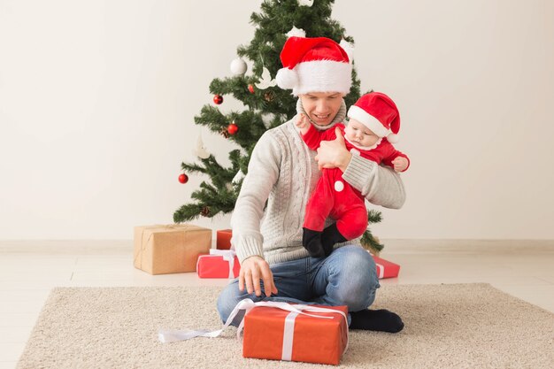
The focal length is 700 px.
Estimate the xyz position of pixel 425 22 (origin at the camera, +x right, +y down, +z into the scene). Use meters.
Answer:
(0.70, -0.77, 3.31)

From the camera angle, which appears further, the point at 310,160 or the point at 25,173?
the point at 25,173

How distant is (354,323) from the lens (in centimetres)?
185

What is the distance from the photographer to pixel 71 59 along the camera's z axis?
3.03m

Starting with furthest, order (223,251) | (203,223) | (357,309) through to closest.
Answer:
1. (203,223)
2. (223,251)
3. (357,309)

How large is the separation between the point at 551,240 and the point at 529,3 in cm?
117

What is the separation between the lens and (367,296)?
179cm

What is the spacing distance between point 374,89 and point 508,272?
3.37 feet

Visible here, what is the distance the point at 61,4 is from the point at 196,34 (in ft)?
1.92

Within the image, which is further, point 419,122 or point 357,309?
point 419,122

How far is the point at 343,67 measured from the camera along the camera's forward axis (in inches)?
73.2

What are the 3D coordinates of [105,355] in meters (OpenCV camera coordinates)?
(-0.39, 0.39, 1.59)

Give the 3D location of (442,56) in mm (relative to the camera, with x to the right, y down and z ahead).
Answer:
(794, -614, 3344)

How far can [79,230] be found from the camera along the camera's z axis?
308cm

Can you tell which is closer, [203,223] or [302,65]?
[302,65]

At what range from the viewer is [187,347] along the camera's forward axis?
1.66 m

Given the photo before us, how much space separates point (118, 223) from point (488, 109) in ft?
6.06

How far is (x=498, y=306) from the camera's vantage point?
2.20 m

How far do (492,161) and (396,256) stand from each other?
0.71 meters

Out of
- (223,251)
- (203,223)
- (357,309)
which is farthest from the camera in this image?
(203,223)

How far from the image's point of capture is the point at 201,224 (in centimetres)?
317

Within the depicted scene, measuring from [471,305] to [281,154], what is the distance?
2.70 feet

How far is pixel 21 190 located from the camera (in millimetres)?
3012
